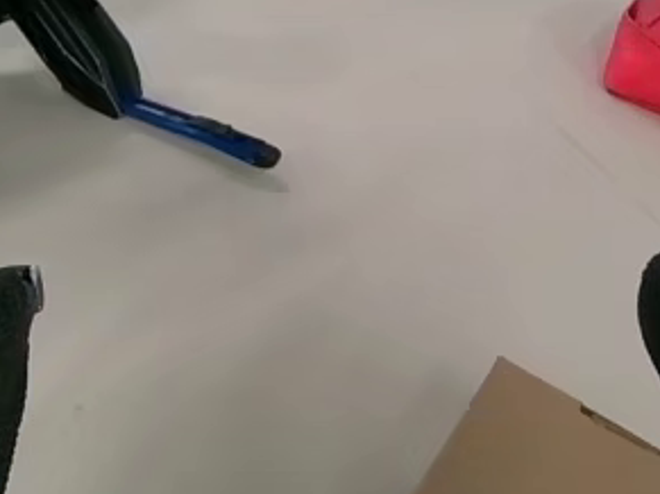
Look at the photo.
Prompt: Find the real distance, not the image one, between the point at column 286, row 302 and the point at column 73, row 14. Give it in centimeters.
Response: 17.2cm

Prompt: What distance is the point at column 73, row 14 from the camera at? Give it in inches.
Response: 16.1in

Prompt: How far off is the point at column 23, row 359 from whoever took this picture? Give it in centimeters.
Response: 9.8cm

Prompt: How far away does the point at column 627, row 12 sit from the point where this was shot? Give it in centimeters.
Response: 64.3cm

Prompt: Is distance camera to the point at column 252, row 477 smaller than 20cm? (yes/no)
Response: no

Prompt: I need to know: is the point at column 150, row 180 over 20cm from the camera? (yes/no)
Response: yes

